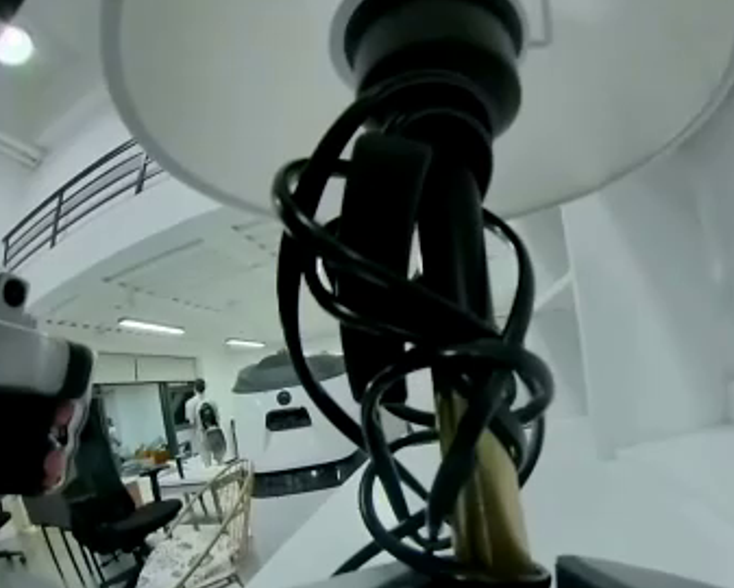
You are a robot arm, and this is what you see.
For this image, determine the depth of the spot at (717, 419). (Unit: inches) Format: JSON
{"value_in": 10.1}
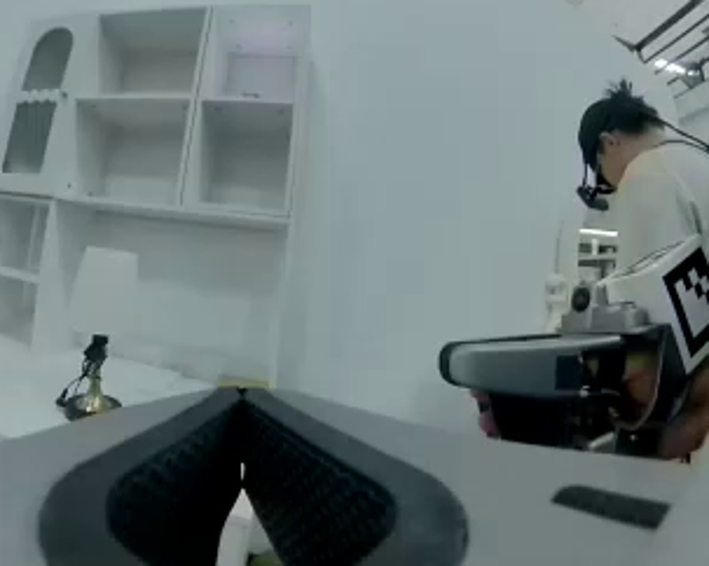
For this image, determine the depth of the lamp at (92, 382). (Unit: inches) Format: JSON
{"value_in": 24.8}
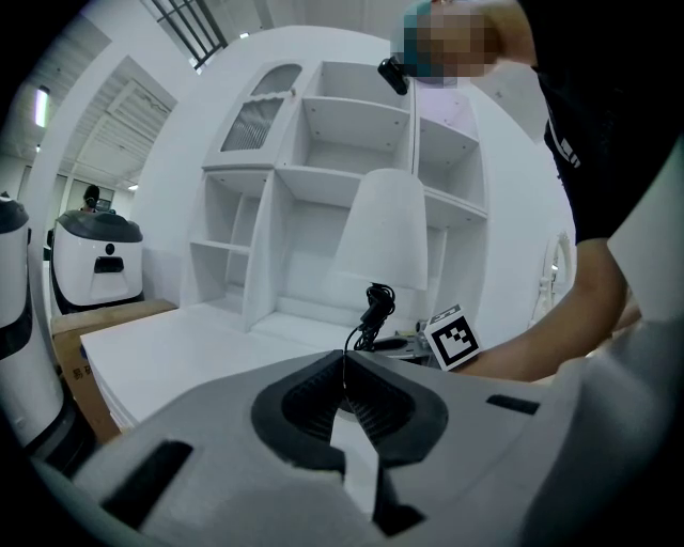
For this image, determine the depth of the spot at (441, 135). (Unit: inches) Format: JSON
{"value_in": 17.4}
